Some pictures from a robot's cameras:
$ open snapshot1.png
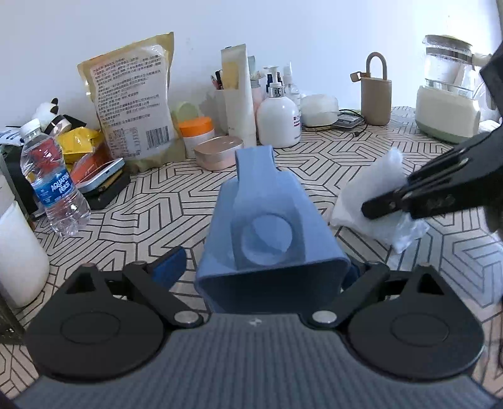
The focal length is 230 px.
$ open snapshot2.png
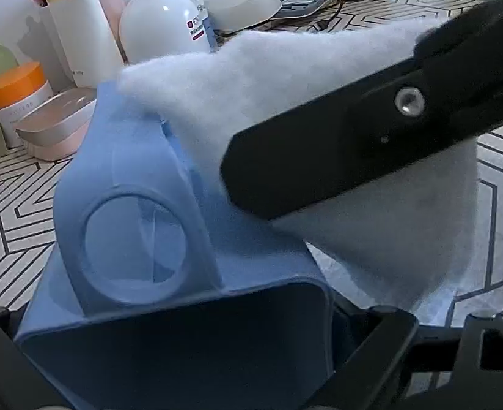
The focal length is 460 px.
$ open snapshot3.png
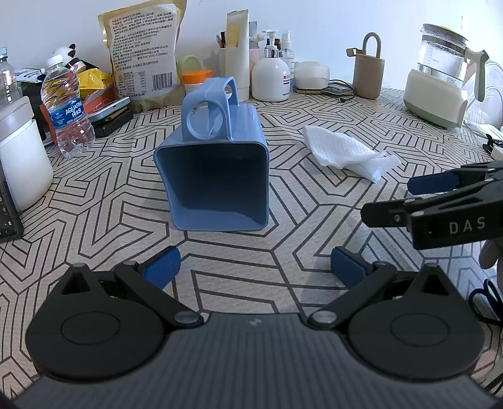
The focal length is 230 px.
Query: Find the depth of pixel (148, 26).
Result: 29.8 cm
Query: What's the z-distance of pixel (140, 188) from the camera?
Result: 22.8 cm
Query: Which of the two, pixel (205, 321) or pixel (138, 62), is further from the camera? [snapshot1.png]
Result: Pixel (138, 62)
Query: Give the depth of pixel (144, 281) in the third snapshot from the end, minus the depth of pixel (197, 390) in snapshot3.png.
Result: 4.1 cm
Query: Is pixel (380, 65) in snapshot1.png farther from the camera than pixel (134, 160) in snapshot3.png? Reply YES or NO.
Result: YES
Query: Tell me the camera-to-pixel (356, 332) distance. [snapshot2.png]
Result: 11.4 cm
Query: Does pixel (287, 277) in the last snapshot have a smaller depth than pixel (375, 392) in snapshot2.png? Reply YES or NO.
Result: NO
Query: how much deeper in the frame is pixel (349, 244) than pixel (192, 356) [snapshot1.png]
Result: 15.0 cm
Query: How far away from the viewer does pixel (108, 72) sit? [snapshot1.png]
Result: 27.5 cm
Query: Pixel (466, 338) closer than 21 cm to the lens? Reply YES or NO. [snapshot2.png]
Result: YES
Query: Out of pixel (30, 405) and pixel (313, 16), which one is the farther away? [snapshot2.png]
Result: Pixel (313, 16)
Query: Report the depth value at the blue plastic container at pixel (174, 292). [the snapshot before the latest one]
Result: 9.5 cm
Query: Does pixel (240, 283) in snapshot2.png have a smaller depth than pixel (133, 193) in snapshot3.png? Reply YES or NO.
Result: YES
